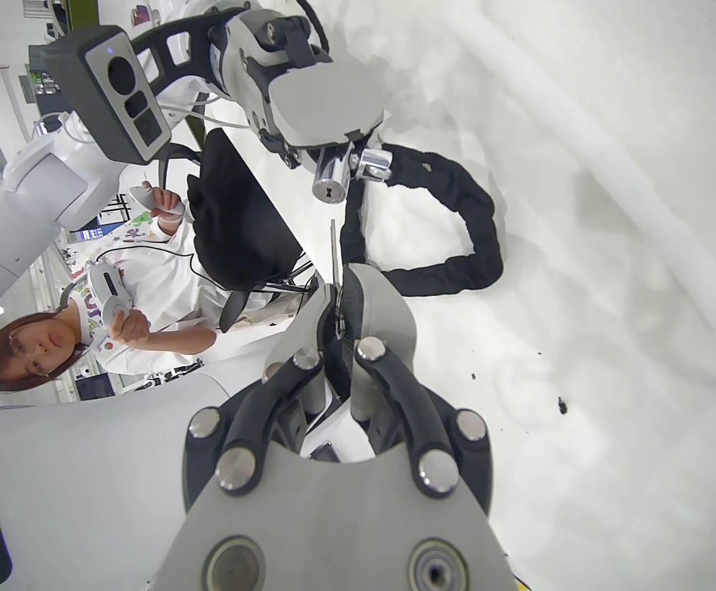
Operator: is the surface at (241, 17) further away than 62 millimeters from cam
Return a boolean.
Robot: True
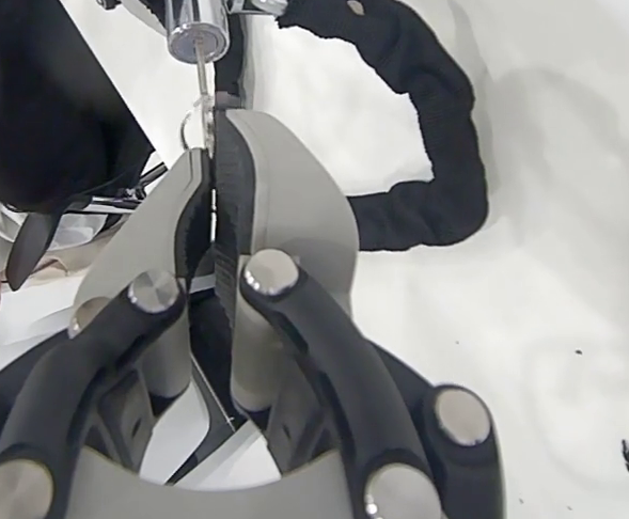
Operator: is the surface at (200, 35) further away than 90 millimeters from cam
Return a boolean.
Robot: True
